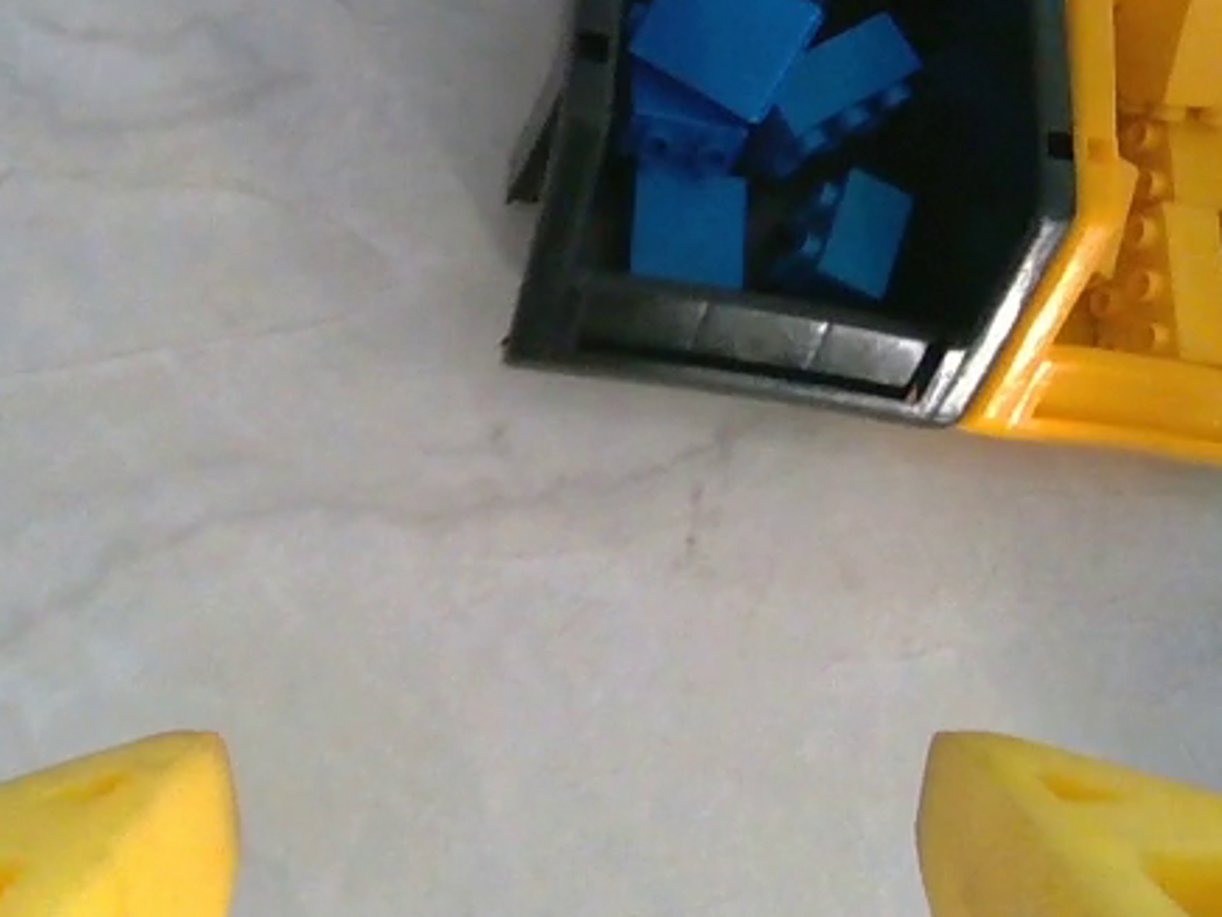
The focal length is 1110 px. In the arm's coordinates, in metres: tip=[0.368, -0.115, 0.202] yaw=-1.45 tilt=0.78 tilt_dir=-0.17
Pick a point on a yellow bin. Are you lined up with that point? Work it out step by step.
Yellow bin: at (1147, 424)
Going straight down, the gripper lands at: (366, 734)
Offset right in the image ≈ 0.199 m
Offset up in the image ≈ 0.078 m
Image right, in the arm's axes = (cos(yaw), sin(yaw)) = (cos(-1.45), sin(-1.45)) = (0.121, -0.993)
Image up, in the arm's axes = (-sin(yaw), cos(yaw)) = (0.993, 0.121)
Move = offset right * image right + offset up * image up = 0.199 * (0.121, -0.993) + 0.078 * (0.993, 0.121) = (0.102, -0.188) m
New position = tip + move = (0.368, -0.115) + (0.102, -0.188) = (0.470, -0.303) m
Distance to move = sqrt(0.102^2 + (-0.188)^2) = 0.214 m
Lined up (within 0.02 m)? 0.214 >= 0.02, so no
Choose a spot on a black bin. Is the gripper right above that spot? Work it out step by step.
Black bin: at (727, 346)
Going straight down, the gripper lands at: (366, 734)
Offset right in the image ≈ 0.079 m
Offset up in the image ≈ 0.090 m
Image right, in the arm's axes = (cos(yaw), sin(yaw)) = (cos(-1.45), sin(-1.45)) = (0.121, -0.993)
Image up, in the arm's axes = (-sin(yaw), cos(yaw)) = (0.993, 0.121)
Move = offset right * image right + offset up * image up = 0.079 * (0.121, -0.993) + 0.090 * (0.993, 0.121) = (0.099, -0.068) m
New position = tip + move = (0.368, -0.115) + (0.099, -0.068) = (0.467, -0.183) m
Distance to move = sqrt(0.099^2 + (-0.068)^2) = 0.120 m
Lined up (within 0.02 m)? 0.120 >= 0.02, so no
